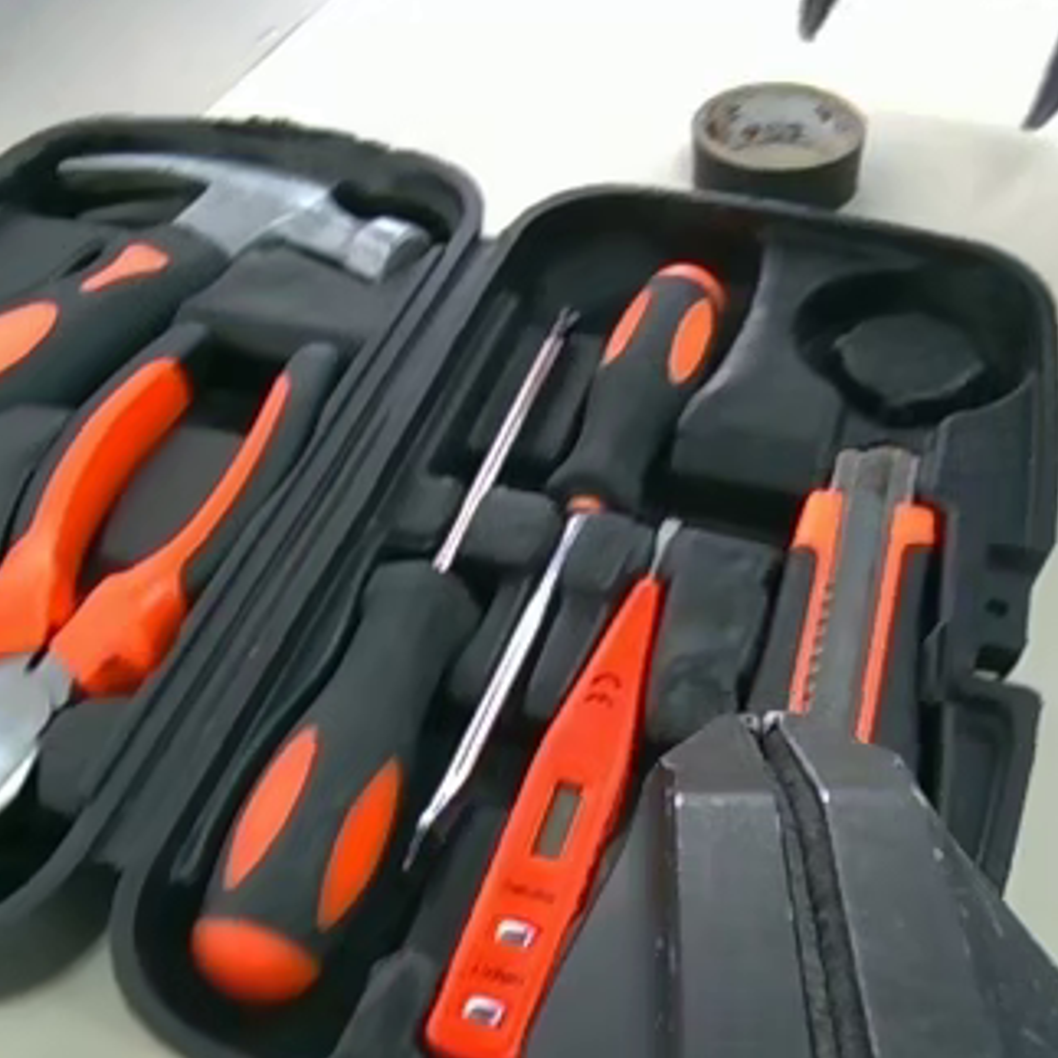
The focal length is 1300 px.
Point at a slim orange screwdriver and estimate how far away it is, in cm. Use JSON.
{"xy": [542, 876], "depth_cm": 23.1}
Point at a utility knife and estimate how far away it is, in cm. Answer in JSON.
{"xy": [843, 610], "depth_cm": 26.6}
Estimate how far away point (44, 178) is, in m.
0.363
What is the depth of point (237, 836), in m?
0.231
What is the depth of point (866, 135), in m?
0.411
